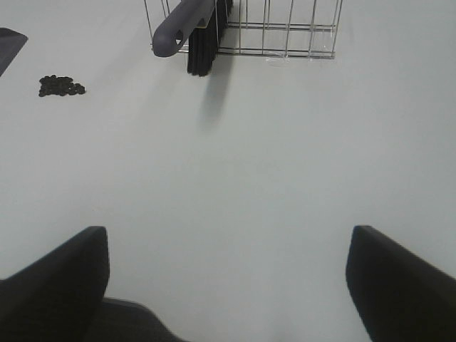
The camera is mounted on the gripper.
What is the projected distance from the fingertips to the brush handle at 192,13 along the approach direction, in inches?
15 in along the approach axis.
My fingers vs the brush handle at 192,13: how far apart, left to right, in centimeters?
For the brush handle at 192,13: 4 cm to the left.
